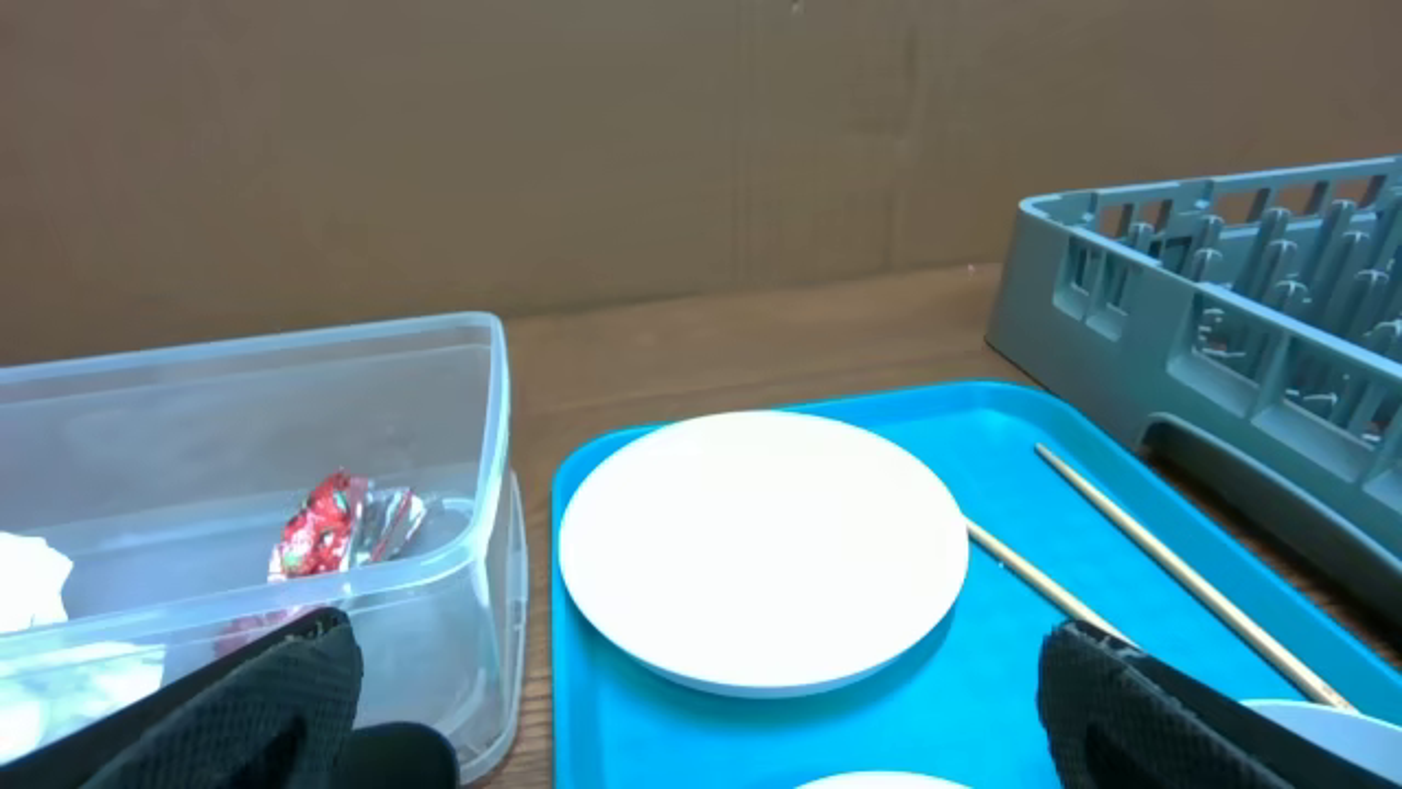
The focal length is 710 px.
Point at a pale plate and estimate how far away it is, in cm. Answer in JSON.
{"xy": [767, 538], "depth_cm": 34.5}
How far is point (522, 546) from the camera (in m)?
0.340
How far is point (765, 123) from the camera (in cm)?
56.6
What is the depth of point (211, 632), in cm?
19.2
